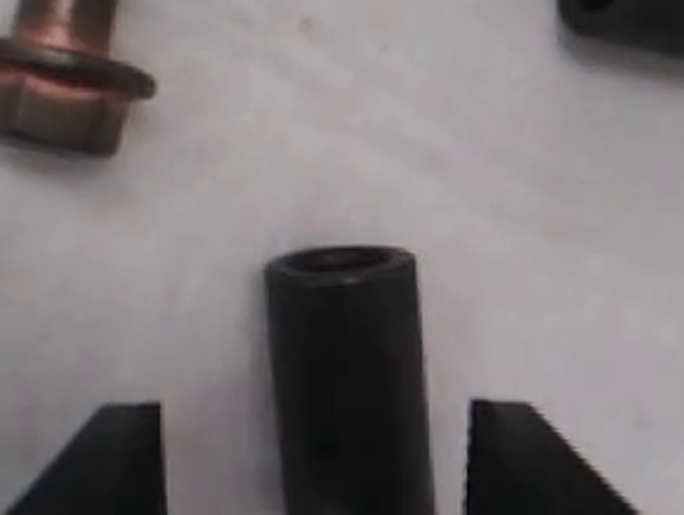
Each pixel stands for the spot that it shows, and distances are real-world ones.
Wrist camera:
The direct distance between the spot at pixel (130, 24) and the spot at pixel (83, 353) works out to 41mm.
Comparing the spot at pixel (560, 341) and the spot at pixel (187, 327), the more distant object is the spot at pixel (560, 341).
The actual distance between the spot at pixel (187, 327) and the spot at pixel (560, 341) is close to 57mm.
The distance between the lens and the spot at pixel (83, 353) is 144mm.
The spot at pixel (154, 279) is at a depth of 146mm.
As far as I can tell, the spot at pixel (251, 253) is 151mm from the camera.
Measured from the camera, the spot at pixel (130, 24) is 140mm away.
